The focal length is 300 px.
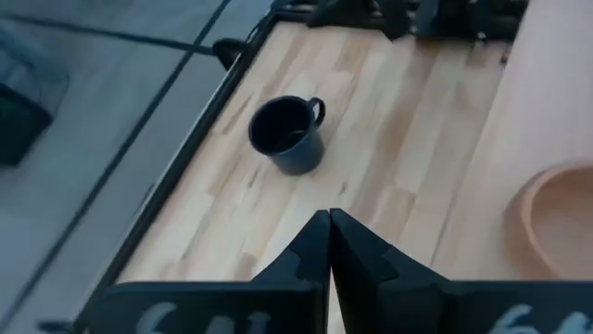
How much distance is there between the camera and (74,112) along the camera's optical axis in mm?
2314

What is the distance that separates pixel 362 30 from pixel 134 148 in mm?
1793

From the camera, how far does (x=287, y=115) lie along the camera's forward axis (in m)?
0.476

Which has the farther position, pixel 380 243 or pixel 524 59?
pixel 524 59

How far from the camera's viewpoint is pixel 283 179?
1.650 ft

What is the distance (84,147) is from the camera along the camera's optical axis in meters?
2.092

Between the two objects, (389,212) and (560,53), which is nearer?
(560,53)

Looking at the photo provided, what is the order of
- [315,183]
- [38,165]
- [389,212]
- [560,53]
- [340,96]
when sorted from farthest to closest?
[38,165] > [340,96] > [315,183] > [389,212] > [560,53]

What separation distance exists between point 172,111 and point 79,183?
782 millimetres

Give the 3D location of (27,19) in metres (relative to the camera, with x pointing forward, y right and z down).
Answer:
(3.255, -2.973, -1.641)

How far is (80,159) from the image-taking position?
2.059m

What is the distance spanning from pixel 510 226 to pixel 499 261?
0.050 meters

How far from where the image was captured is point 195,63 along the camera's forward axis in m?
2.080

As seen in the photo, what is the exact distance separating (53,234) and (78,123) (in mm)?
848

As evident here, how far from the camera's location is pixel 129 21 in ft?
8.585

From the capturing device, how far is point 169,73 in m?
2.132

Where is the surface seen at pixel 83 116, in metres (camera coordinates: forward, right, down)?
(2.252, -1.634, -0.408)
